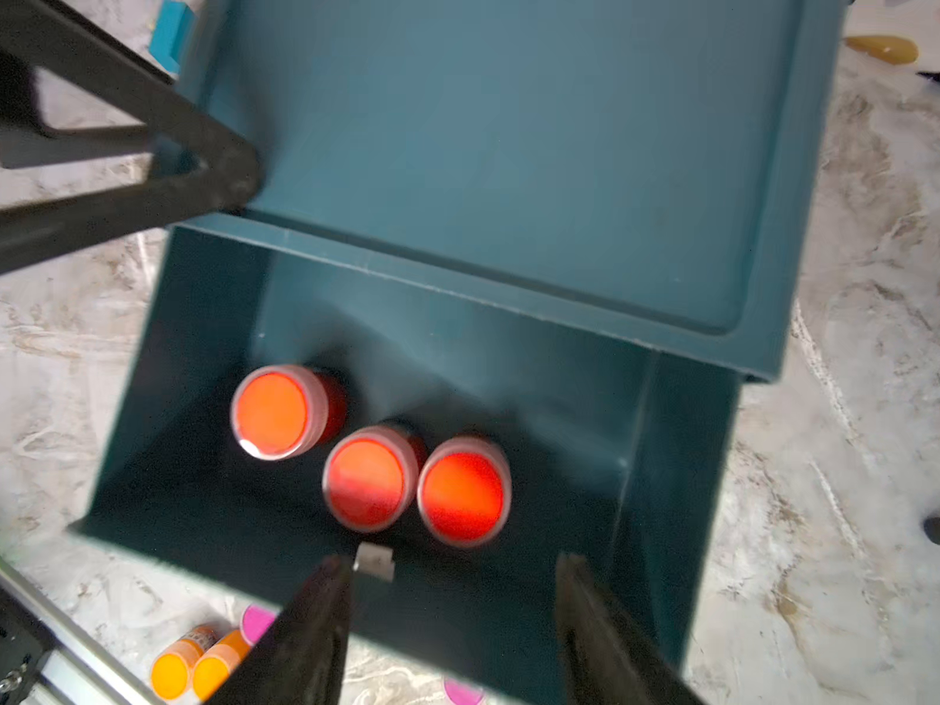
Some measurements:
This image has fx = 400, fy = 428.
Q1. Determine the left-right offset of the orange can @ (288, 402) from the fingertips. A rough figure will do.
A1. Left: 0.06 m.

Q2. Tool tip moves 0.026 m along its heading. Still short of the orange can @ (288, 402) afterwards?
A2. Yes.

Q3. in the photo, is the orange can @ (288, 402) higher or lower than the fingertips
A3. Higher.

